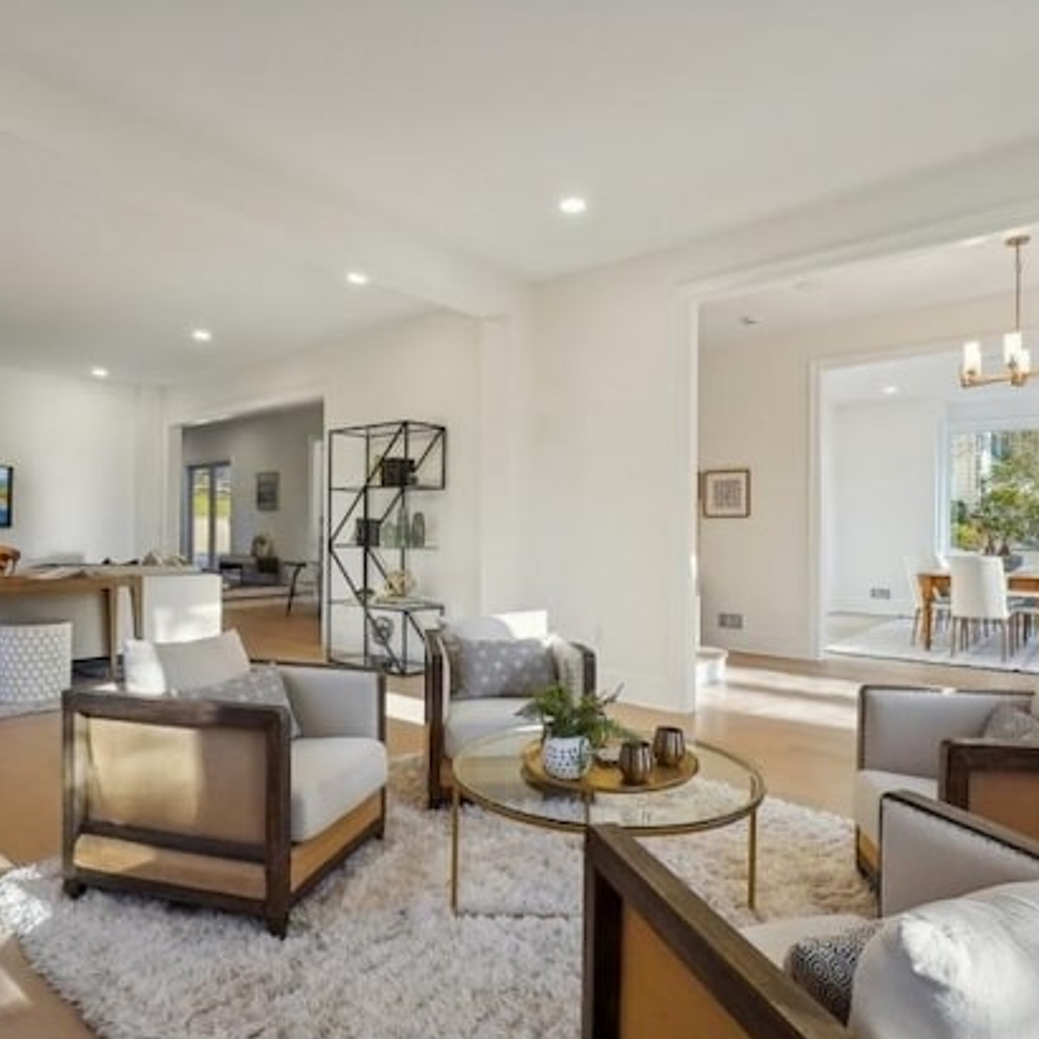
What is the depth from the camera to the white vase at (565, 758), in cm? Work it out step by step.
Edges: (539, 758), (592, 758)
True size across the view ≈ 15.5 cm
Size in the image = 592 - 539 = 53 px
Focal length ≈ 750 px
Depth = focal length * true size / size in the image = 750 * 15.5 / 53 = 219.3 cm
